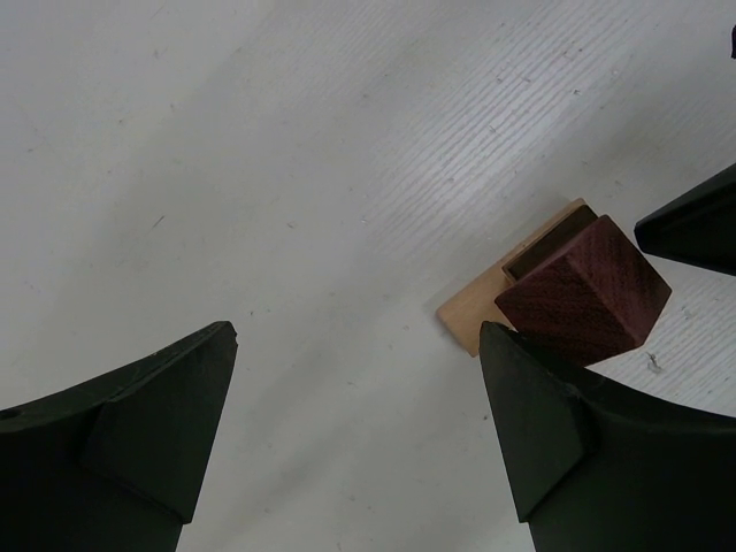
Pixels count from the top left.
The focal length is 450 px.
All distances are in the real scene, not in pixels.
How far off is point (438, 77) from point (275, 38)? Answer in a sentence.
A string stretched from point (275, 38) to point (438, 77) would measure 0.095 metres.
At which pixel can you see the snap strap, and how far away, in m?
No snap strap in view, so I can't say.
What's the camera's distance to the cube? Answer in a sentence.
The cube lies at roughly 0.114 metres from the camera.
